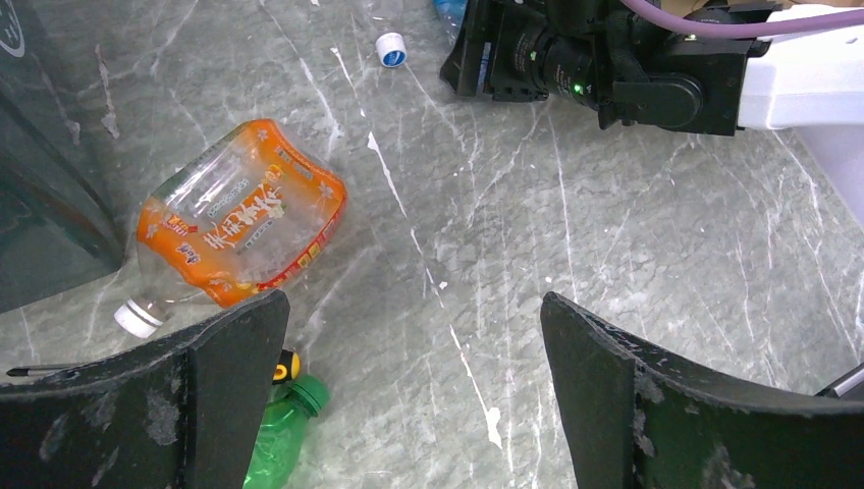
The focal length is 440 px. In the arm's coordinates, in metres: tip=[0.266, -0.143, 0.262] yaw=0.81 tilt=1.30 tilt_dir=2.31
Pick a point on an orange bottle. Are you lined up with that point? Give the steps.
Orange bottle: pixel (241, 216)
Spot straight below the gripper: (349, 379)
Offset right in the image ≈ -0.098 m
Offset up in the image ≈ 0.115 m
Image right, in the arm's axes = (cos(yaw), sin(yaw)) = (cos(0.81), sin(0.81)) = (0.689, 0.724)
Image up, in the arm's axes = (-sin(yaw), cos(yaw)) = (-0.724, 0.689)
Move = offset right × image right + offset up × image up = -0.098 × (0.689, 0.724) + 0.115 × (-0.724, 0.689) = (-0.151, 0.008) m
Goal = tip + move = (0.266, -0.143) + (-0.151, 0.008) = (0.115, -0.135) m
Distance to move = √((-0.151)² + 0.008²) = 0.151 m
Lined up (within 0.02 m)? 0.151 ≥ 0.02, so no
